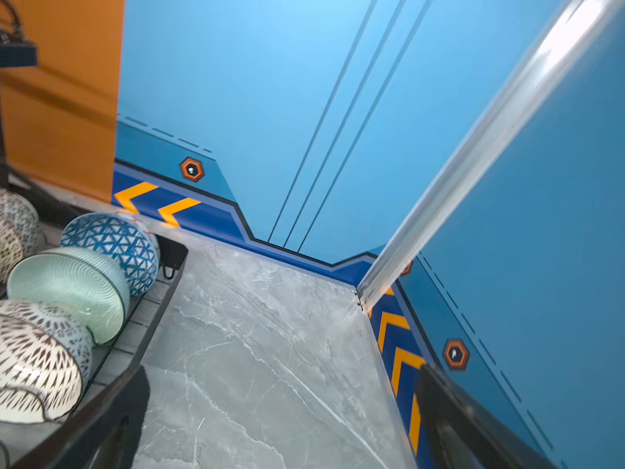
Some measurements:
how far behind the blue bowl near (111, 247), depth-wise, is the spot at pixel (331, 138)?
Roughly 19.2 centimeters.
The white lattice bowl near (5, 366) and the spot at pixel (500, 106): which one is nearer to the camera?
The white lattice bowl near (5, 366).
Estimate the true distance between the mint bowl near (70, 284) and the white lattice bowl near (5, 366).
Roughly 8.5 centimeters.
Could you estimate how far the mint bowl near (70, 284) is from the camera?
Roughly 28.2 centimeters.
depth from camera for the spot at pixel (76, 268)
Roughly 28.0 centimeters.
